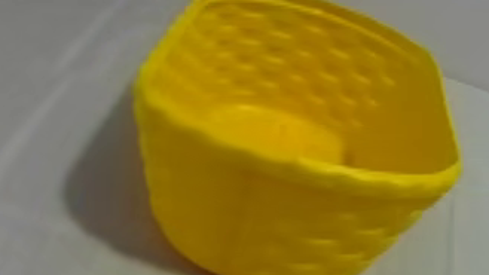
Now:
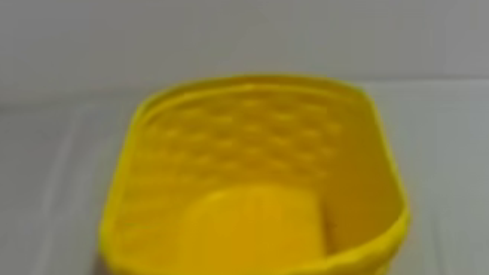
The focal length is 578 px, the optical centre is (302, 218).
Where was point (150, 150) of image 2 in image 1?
[202, 33]
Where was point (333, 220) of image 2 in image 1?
hidden
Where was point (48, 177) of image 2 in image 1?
[76, 39]
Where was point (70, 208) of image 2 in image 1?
[90, 73]
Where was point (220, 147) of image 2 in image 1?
[268, 61]
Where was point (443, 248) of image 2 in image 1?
[454, 237]
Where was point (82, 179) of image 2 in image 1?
[111, 51]
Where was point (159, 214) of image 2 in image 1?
[187, 100]
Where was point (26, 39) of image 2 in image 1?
out of view
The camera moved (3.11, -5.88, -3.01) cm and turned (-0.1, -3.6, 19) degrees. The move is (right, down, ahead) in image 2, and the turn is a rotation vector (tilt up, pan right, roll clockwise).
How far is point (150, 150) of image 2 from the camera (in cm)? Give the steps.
In image 1: (202, 33)
Lens distortion: too large to triangulate
Depth by eye ≈ 45.2 cm
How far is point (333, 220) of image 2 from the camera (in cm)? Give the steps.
In image 1: hidden, so can't triangulate
Depth by eye ≈ 50.2 cm
